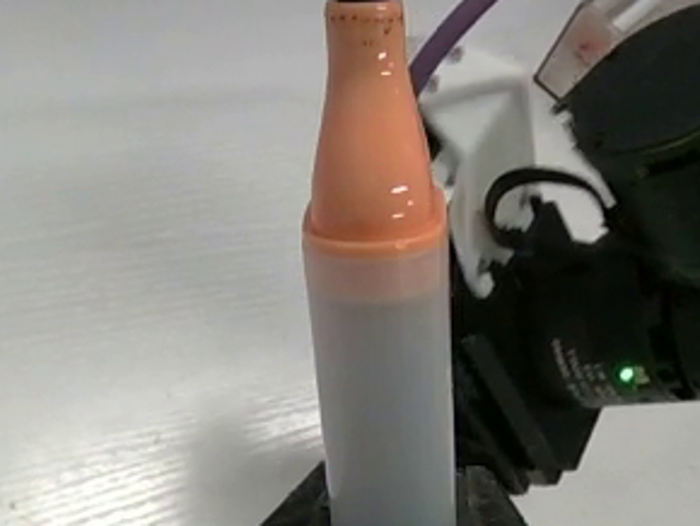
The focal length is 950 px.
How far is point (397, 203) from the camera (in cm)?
8.8
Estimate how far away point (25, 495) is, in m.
0.358
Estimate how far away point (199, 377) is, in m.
0.411
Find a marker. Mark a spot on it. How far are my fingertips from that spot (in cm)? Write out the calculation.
Where the fingertips would meet: at (406, 481), depth ~ 14.9 cm
Marker: at (375, 225), depth ~ 8.8 cm
Forward = object depth - fingertip depth = 8.8 - 14.9 = -6.1 cm
Right of the fingertips ~ 0.0 cm
Down from the fingertips ~ -3.0 cm
Distance = sqrt(forward**2 + right**2 + down**2) = sqrt((-6.1)**2 + 0.0**2 + (-3.0)**2) = 6.8 cm
